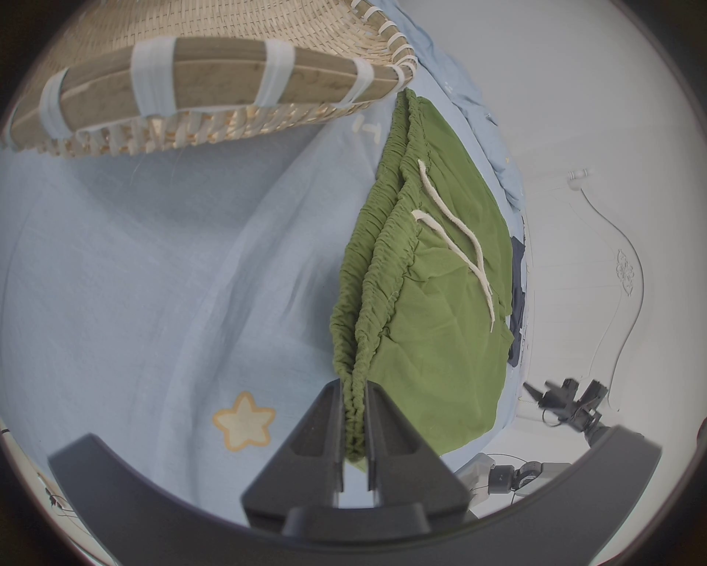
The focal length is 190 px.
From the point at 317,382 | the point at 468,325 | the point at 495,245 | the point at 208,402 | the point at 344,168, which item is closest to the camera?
the point at 208,402

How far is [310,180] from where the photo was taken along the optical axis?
0.379ft

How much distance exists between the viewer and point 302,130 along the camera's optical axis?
0.366 feet

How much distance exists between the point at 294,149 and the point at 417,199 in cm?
10.3

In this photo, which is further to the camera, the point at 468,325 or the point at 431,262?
the point at 468,325

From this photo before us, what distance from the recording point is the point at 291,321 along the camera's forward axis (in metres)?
0.105

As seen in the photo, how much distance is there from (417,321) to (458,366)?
0.294 ft

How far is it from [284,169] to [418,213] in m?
0.102

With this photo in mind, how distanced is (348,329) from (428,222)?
0.110 meters

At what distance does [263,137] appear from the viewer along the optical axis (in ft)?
0.315

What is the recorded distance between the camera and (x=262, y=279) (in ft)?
0.317

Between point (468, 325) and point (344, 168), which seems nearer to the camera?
point (344, 168)

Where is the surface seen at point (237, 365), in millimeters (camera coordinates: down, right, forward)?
(42, -60, 85)

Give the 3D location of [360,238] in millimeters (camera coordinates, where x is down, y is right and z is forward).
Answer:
(-30, 5, 125)

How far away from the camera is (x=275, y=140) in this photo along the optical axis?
10.0 centimetres

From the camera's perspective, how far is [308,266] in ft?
0.373

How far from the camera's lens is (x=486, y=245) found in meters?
0.270

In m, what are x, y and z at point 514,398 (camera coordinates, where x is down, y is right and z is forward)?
(0.482, 0.674, 0.572)

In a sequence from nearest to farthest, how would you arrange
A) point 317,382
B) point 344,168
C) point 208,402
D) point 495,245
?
point 208,402 < point 317,382 < point 344,168 < point 495,245

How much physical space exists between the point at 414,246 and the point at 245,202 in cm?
11.3

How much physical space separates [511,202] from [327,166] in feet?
3.014

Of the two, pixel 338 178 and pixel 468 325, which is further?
pixel 468 325

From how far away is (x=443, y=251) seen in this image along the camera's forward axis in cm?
14.9
